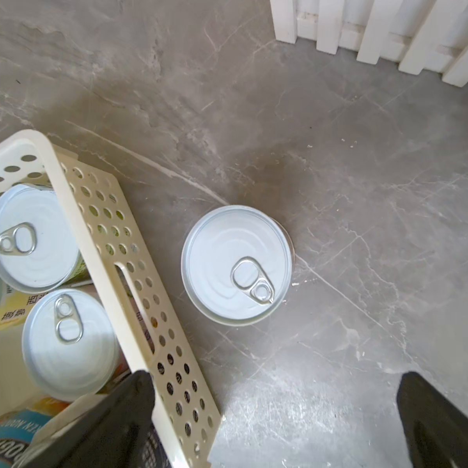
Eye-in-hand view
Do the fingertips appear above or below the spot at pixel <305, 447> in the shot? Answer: Above.
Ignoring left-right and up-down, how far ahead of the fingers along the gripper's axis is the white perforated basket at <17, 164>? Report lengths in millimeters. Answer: Approx. 125 mm.
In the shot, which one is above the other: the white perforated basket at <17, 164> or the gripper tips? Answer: The white perforated basket at <17, 164>.
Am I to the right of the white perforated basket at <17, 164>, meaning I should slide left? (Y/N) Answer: Y
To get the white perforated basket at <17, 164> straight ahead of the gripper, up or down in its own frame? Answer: Up.
